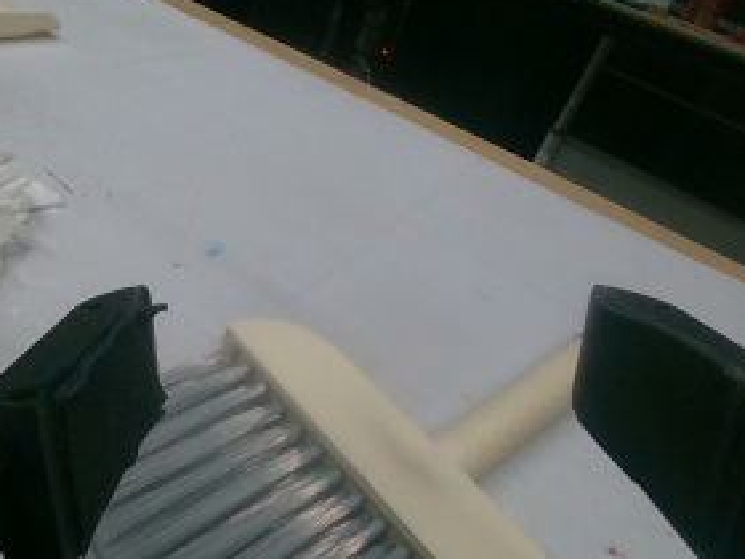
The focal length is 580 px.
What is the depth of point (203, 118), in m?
0.38
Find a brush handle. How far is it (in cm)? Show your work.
Position in the image: (480, 440)
Endpoints: (506, 389), (538, 431)
Size in pixels = sqrt((538 - 506)^2 + (431 - 389)^2) = 53 px
Actual size ≈ 2.1 cm
Depth = focal length * actual size / size in pixels = 580 * 2.1 / 53 = 23.0 cm
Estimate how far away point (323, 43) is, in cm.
177.7
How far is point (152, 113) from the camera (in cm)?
36.7
